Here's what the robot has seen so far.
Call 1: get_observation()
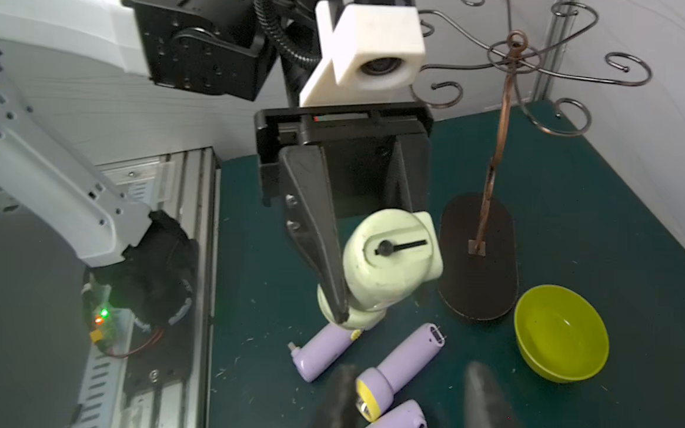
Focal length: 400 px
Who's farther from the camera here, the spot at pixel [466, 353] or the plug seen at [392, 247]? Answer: The spot at pixel [466, 353]
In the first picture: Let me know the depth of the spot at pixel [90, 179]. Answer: 17.5 inches
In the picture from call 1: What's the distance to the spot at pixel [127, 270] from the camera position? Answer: 19.6 inches
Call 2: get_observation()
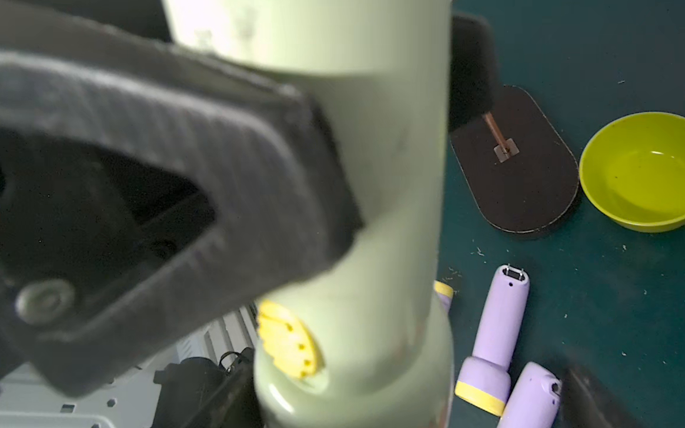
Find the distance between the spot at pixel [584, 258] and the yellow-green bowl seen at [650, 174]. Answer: 4.0 inches
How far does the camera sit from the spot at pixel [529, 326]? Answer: 14.9 inches
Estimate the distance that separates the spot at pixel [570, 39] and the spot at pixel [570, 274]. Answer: 12.6 inches
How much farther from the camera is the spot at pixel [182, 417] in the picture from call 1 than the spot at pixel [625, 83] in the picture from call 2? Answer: 3.8 inches
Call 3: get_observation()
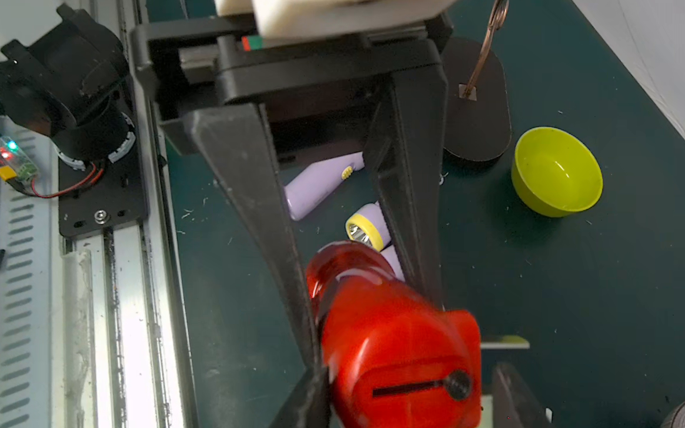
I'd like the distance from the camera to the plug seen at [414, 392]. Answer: 3.9 inches
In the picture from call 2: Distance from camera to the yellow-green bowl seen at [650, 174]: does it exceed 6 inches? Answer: Yes
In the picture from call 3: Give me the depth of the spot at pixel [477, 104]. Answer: 20.7 inches
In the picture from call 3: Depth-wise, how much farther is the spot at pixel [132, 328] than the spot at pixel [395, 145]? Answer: 10.3 inches
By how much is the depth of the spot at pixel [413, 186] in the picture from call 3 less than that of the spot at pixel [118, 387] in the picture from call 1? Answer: 15.9 inches
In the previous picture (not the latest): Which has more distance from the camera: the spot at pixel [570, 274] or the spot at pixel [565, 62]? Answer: The spot at pixel [565, 62]
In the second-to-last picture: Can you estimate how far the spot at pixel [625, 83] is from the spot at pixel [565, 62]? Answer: 3.4 inches
